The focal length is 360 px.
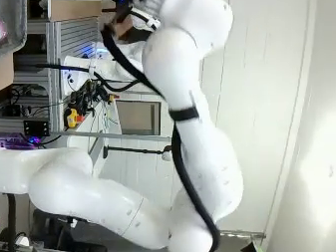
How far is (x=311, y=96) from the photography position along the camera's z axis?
326.9cm

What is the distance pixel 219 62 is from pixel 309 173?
1339 millimetres

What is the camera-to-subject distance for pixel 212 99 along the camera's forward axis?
3591mm

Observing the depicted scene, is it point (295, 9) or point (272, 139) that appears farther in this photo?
point (272, 139)

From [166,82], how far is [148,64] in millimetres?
42

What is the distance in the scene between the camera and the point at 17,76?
1863 millimetres

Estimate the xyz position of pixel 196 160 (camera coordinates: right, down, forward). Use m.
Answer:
(0.051, 0.060, 0.633)

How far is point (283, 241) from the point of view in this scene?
3522 millimetres

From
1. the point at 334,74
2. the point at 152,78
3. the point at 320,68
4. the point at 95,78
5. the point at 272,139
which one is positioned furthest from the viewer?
the point at 272,139

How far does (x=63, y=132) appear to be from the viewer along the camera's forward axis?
195.8 centimetres

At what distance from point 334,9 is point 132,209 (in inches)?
109.98

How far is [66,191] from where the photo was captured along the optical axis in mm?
735

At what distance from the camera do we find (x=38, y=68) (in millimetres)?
1865

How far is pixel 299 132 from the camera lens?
11.533 feet

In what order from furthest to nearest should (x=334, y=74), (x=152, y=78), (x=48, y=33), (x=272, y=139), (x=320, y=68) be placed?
(x=272, y=139)
(x=320, y=68)
(x=334, y=74)
(x=48, y=33)
(x=152, y=78)

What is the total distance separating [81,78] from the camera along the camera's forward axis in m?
1.968

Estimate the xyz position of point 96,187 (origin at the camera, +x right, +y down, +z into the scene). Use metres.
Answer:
(-0.153, 0.132, 0.756)

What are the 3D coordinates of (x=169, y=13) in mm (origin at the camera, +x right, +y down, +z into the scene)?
(5, -192, 600)

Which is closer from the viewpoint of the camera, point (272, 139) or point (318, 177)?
point (318, 177)

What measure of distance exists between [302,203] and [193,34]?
9.766 ft

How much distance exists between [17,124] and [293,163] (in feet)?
9.076

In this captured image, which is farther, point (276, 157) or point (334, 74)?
point (276, 157)

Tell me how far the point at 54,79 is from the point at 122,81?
0.364 m
